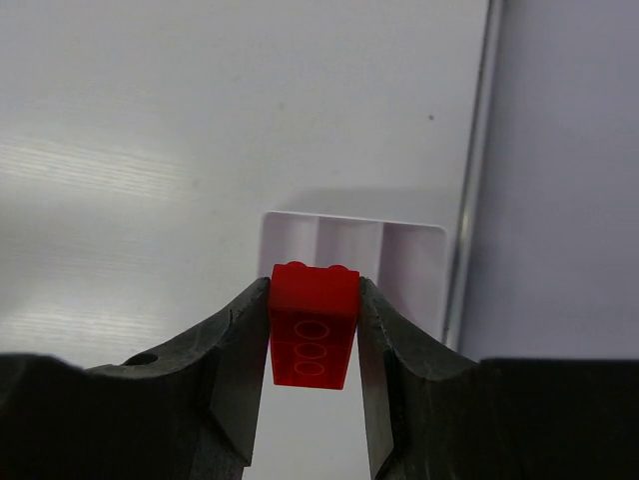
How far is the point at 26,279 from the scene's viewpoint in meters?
0.386

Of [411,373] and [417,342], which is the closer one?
[411,373]

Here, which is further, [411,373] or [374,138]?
[374,138]

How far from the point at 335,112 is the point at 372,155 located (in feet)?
0.198

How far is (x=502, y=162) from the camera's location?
43.6cm

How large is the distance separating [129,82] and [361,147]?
9.63 inches

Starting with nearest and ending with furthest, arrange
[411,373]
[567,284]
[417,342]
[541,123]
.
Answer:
[411,373], [417,342], [567,284], [541,123]

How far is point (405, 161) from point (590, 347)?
0.799 feet

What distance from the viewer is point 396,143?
0.428m

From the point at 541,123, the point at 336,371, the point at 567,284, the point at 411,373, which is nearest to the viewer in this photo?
the point at 411,373

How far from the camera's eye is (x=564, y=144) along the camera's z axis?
34.1 cm

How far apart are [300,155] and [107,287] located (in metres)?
0.239

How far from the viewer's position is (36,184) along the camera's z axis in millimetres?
382

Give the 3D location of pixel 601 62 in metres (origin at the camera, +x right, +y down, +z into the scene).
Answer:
(0.219, -0.140, 0.310)

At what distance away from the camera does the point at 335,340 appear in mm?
146

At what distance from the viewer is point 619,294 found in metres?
0.271

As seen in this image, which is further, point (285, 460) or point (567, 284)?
point (285, 460)

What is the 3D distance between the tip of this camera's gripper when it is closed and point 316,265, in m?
0.185

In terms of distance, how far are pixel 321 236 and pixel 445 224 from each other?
0.175m

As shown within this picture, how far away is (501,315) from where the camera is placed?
40.6 centimetres

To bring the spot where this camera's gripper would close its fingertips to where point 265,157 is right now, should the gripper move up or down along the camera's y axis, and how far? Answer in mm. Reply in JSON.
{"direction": "up", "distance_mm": 102}

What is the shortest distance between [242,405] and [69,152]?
391mm

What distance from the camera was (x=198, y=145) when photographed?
0.400 meters

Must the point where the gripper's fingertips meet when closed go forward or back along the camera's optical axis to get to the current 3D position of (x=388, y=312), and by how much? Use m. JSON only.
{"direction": "back", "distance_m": 0.043}

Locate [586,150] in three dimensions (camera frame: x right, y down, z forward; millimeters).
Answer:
(211, -71, 315)

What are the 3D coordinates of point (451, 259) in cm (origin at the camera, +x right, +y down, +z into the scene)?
(14.2, 2.5, 44.9)

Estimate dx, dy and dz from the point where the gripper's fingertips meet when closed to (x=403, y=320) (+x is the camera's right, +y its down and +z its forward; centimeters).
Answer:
(2.5, 0.3, -4.8)
